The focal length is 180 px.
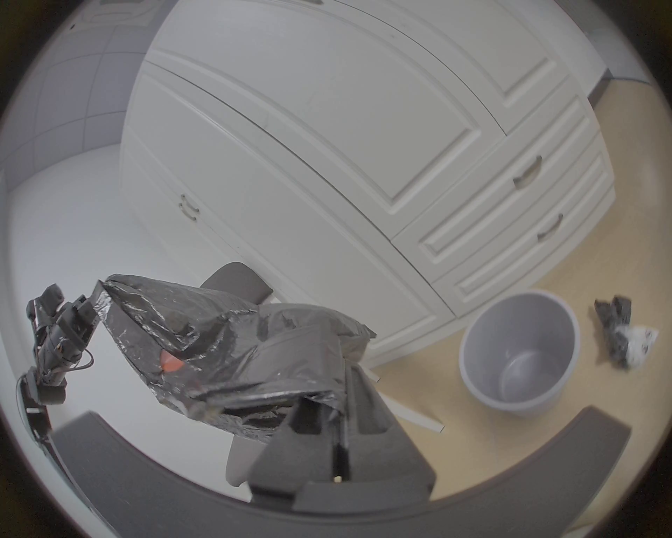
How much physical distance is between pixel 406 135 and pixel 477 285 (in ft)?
1.50

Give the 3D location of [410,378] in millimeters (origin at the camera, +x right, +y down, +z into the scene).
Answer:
(284, 414, 600)

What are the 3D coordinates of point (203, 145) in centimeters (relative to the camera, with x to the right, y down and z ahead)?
(-41.6, -38.7, 42.1)

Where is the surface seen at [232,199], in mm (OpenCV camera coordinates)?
(-326, -219, 500)

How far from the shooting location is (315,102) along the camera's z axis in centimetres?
32.5

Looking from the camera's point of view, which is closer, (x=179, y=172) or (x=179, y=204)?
(x=179, y=172)

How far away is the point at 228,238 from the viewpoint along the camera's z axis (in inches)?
23.06

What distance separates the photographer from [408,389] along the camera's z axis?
0.57 meters

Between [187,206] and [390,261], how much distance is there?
0.76 m

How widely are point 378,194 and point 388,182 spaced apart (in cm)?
3.9

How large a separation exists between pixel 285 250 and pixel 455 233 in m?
0.49

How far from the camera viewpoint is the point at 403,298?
1.796 feet

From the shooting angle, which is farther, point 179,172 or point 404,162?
point 179,172

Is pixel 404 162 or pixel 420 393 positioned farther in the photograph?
pixel 420 393

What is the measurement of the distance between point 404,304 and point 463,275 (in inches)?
7.87

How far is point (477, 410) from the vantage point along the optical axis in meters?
0.33

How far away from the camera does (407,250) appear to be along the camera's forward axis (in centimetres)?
46.4

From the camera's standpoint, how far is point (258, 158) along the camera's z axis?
1.379 feet

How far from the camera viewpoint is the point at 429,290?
20.11 inches

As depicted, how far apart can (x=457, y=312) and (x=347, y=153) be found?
0.58 m

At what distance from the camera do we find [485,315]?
0.32 meters

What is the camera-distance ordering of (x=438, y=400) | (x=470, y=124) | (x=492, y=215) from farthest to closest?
(x=438, y=400), (x=492, y=215), (x=470, y=124)

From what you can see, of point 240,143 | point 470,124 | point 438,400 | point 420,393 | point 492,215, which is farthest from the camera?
point 420,393
